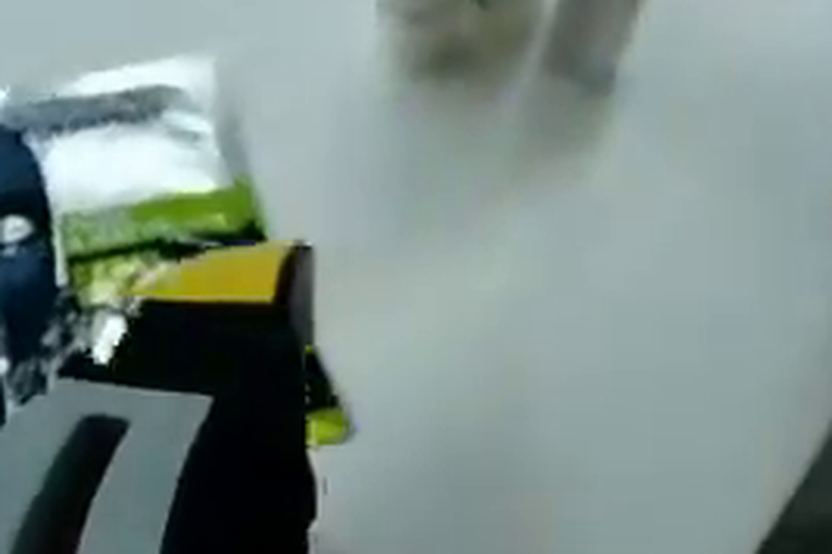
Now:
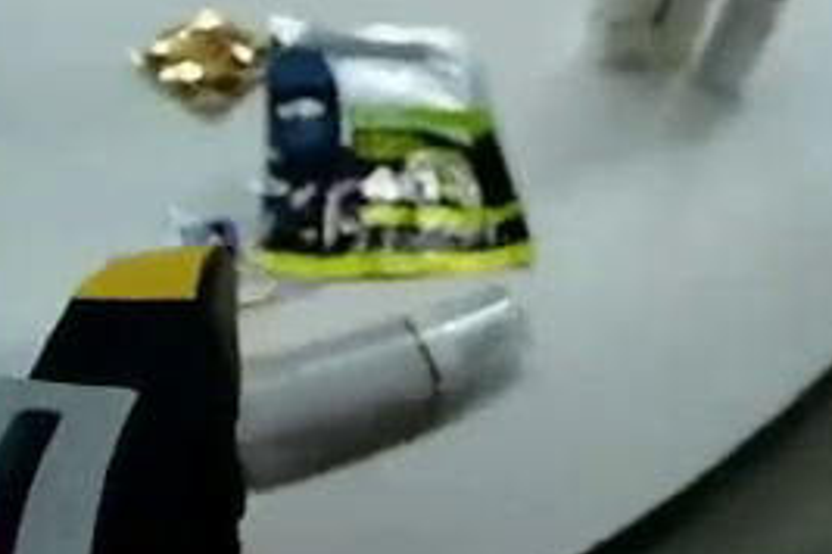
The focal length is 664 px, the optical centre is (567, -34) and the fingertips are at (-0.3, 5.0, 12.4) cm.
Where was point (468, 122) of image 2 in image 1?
[224, 211]
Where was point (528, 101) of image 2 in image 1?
[312, 148]
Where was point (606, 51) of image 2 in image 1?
[408, 53]
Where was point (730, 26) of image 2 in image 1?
out of view
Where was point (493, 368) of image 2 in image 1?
out of view
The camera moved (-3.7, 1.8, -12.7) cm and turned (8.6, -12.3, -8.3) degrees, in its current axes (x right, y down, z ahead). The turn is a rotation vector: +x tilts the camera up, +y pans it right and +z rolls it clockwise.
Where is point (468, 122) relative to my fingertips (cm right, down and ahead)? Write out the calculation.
In image 1: (224, 211)
Lens distortion: too large to triangulate
Depth by eye ~ 32.3 cm
Right of the camera ~ -4.9 cm
Down from the camera ~ 7.8 cm
From the fingertips = (right, down, depth) - fingertips = (-4.9, 7.8, 32.3) - (-0.3, 5.0, 12.4) = (-4.6, 2.8, 19.9) cm
Between the fingers? no
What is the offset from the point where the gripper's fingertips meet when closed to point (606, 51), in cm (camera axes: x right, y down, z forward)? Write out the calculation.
In image 1: (408, 53)
Lens distortion: small
Without the rotation = (408, 53) rotated by (-8.6, 12.3, 8.3) degrees = (533, 139)
Disparity in y = 139 - 51 = 88 px
Pixels from centre = 139 - (-34) = 173 px
Depth = (focal length * move down - pixels from centre * move ahead) / disparity = (664 * 1.8 - 173 * (-12.7)) / 88 = (1195.2 - (-2197.1)) / 88 = 3392.3 / 88 = 38.5 cm
Right of the camera = (x - centre x) * depth / focal length = (606 - 567) * 38.5 / 664 = 2.3 cm
Down from the camera = (y - centre y) * depth / focal length = (51 - (-34)) * 38.5 / 664 = 4.9 cm
From the fingertips = (right, down, depth) - fingertips = (2.3, 4.9, 38.5) - (-0.3, 5.0, 12.4) = (2.6, -0.1, 26.1) cm
Between the fingers? no
